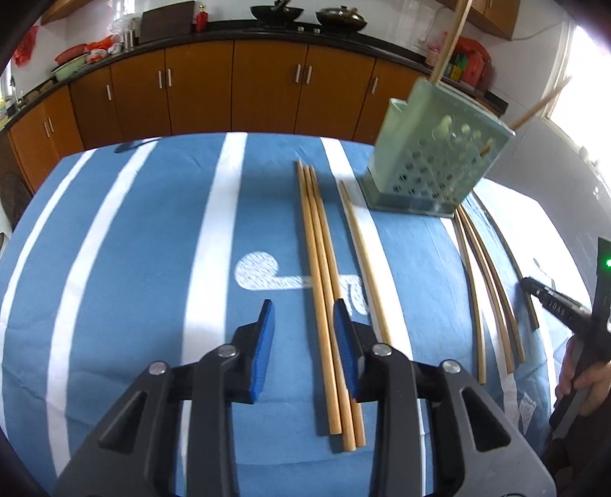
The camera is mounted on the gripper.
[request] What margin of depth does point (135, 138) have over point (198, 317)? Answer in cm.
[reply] It's 91.3cm deeper.
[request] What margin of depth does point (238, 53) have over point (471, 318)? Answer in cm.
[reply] It's 64.4cm deeper.
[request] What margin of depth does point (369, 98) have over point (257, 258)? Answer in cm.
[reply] It's 92.3cm deeper.
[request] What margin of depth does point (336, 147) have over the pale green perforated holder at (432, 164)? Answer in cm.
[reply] It's 10.9cm deeper.
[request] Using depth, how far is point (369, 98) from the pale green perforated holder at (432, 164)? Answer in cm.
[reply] Looks like 122.4cm.
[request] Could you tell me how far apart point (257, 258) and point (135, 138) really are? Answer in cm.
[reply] Estimated: 150.6cm.
